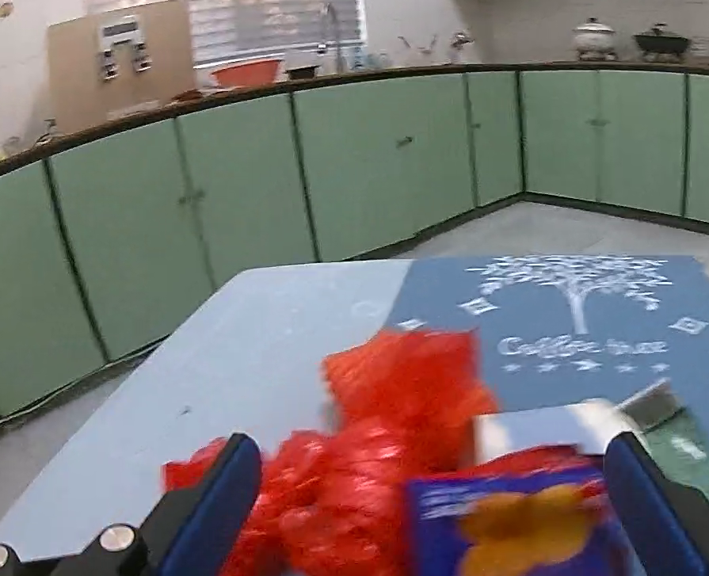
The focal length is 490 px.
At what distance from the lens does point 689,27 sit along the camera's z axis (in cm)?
190.6

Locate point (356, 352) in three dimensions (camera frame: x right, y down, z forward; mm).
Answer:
(1, 42, 322)

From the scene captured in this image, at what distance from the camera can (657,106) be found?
72.01 inches

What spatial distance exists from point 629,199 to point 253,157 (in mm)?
1771

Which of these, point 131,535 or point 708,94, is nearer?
point 131,535

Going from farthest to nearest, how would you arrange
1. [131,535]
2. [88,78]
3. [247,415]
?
[88,78], [247,415], [131,535]

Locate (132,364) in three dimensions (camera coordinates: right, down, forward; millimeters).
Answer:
(-769, 248, 1538)

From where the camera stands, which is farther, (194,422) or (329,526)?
(194,422)

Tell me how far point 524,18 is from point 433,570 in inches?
132.23

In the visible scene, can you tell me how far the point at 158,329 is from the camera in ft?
5.183

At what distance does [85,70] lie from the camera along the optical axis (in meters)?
1.397

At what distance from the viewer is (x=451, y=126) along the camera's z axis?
217.6cm

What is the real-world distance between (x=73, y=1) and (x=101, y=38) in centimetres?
43.5

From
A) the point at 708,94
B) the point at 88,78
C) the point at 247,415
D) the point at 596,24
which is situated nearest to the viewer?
the point at 247,415

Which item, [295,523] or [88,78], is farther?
[88,78]

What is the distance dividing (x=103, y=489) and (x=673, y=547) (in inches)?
13.51

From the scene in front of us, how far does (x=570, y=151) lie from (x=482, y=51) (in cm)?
111.1

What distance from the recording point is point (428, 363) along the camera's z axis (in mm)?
213

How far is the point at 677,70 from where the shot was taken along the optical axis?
1.676 metres

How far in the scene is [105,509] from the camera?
0.274 meters

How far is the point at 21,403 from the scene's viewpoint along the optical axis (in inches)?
51.32

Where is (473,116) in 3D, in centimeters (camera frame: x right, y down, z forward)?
(56.0, -84.9, 224.8)

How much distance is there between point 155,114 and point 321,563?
154.3 cm
